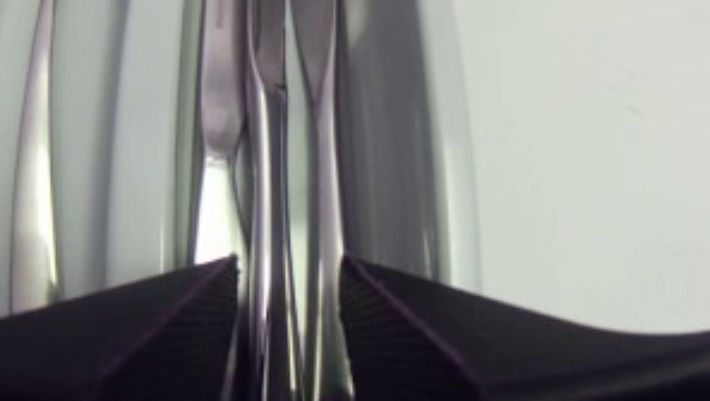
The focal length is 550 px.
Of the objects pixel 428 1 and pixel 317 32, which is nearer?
pixel 428 1

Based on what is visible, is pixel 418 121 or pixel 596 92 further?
pixel 596 92

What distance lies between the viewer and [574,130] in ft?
0.635

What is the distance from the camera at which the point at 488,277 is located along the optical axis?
169 mm

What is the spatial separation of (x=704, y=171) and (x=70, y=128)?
25.3cm

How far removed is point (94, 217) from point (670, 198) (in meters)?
0.214

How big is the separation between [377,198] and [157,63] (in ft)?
0.213

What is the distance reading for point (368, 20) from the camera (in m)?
0.145

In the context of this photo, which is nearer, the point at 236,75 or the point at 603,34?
the point at 236,75

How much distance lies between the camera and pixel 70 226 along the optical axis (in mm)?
129

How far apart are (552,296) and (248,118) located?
0.115 metres

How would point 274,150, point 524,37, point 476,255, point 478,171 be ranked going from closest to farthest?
point 476,255, point 274,150, point 478,171, point 524,37

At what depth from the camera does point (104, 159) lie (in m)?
0.134

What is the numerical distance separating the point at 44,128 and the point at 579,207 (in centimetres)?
17.6

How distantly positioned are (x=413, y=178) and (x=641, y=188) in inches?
5.10

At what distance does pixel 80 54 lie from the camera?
139 mm

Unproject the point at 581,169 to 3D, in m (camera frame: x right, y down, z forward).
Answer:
(0.085, -0.009, 0.191)

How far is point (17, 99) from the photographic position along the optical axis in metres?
0.131

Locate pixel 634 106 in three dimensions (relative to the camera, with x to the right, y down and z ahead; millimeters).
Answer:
(120, -36, 208)

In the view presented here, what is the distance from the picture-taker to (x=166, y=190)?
0.395 ft

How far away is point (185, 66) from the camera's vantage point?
14.1 cm

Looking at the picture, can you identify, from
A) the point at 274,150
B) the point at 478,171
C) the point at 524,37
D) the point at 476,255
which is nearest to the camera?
the point at 476,255

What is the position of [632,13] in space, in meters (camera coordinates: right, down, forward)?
(0.133, -0.083, 0.223)
